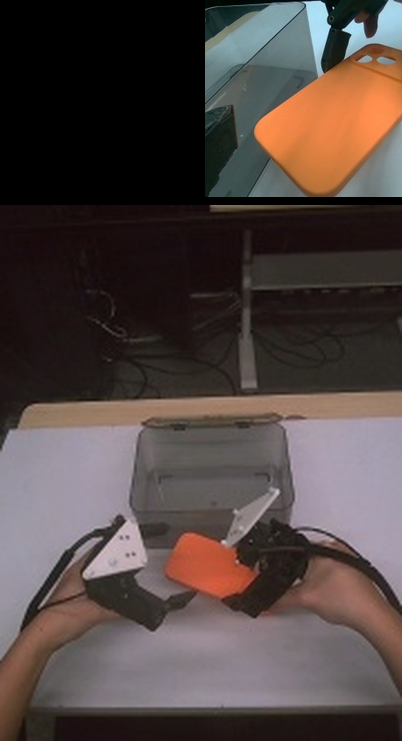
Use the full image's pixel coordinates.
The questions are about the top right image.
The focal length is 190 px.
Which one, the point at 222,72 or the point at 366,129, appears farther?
the point at 222,72

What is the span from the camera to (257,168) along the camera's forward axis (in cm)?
17.9

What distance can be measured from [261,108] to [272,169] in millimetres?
65

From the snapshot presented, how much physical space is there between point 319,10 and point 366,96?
1.246 feet

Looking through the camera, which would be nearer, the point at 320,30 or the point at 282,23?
the point at 282,23

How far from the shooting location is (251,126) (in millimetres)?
159

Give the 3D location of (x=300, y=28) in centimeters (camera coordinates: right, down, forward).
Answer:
(-0.3, -7.4, 20.0)

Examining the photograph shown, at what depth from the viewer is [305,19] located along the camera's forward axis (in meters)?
0.206

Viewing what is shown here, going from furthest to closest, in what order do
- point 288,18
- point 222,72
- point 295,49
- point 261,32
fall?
point 222,72, point 261,32, point 288,18, point 295,49

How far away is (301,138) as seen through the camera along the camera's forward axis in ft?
0.404

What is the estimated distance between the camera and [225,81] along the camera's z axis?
0.313 meters

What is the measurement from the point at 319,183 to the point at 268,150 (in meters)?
0.039

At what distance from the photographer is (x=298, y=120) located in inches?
5.30

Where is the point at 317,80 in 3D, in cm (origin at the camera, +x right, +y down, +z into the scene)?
(1.2, -1.6, 16.5)

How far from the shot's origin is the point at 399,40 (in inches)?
11.77

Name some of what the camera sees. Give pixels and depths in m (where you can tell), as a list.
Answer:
- clear box (213, 82)
- case (335, 126): 0.126 m

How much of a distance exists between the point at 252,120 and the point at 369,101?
94 millimetres

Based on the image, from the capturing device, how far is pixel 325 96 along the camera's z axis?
0.148m
